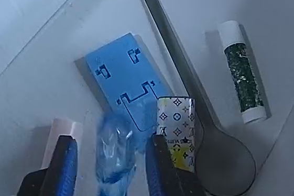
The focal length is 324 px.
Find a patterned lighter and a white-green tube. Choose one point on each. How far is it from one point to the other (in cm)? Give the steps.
Patterned lighter: at (177, 122), depth ≈ 18.5 cm
White-green tube: at (240, 75), depth ≈ 19.3 cm
Gap in the image plane ≈ 5.1 cm
Depth gap = 19.3 - 18.5 = 0.8 cm
Total distance = √(gap in the image plane² + depth gap²) = √(5.1² + 0.8²) = 5.2 cm
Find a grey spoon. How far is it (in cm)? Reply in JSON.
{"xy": [224, 162], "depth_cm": 18.0}
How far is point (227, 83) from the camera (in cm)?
20.7
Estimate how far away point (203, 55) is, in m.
0.218
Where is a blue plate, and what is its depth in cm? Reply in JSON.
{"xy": [125, 81], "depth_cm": 20.9}
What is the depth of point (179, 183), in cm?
8.9
